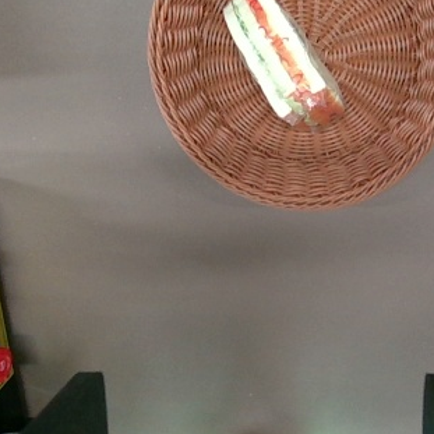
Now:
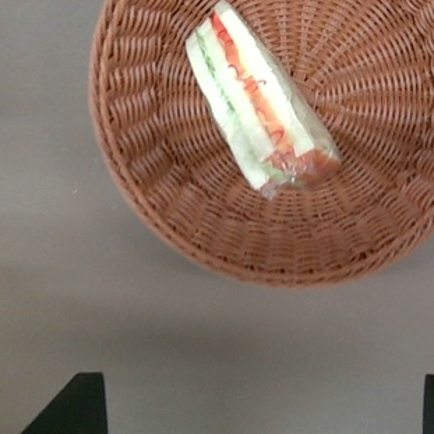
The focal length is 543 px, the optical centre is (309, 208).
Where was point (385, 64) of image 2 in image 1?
[381, 30]
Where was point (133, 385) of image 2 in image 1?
[170, 300]
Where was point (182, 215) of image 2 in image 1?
[217, 150]
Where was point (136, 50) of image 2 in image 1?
[183, 16]
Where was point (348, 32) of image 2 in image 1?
[351, 4]
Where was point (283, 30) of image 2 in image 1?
[301, 1]
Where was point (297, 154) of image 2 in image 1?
[313, 91]
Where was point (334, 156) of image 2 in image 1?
[339, 101]
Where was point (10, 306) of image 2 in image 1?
[70, 231]
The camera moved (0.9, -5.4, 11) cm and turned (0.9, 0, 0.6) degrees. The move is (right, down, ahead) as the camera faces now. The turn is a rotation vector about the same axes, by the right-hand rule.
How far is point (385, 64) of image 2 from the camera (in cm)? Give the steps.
Same point in image 1: (381, 30)
Lens distortion: small
With the camera's turn undone = (381, 30) rotated by (-0.9, 0, -0.6) degrees = (379, 39)
Parallax in y = 39 - 64 = -25 px
Pixels from centre = 39 - 208 = -169 px
Depth = (focal length * move down - pixels from centre * move ahead) / parallax = (543 * (-5.4) - (-169) * 11) / (-25) = (-2932.2 - (-1859)) / (-25) = -1073.2 / (-25) = 42.9 cm
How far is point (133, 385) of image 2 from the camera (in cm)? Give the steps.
Same point in image 1: (170, 300)
Lens distortion: small
With the camera's turn undone = (170, 300) rotated by (-0.9, 0, -0.6) degrees = (171, 310)
Parallax in y = 310 - 385 = -75 px
Pixels from centre = 310 - 208 = 102 px
Depth = (focal length * move down - pixels from centre * move ahead) / parallax = (543 * (-5.4) - 102 * 11) / (-75) = (-2932.2 - 1122) / (-75) = -4054.2 / (-75) = 54.1 cm
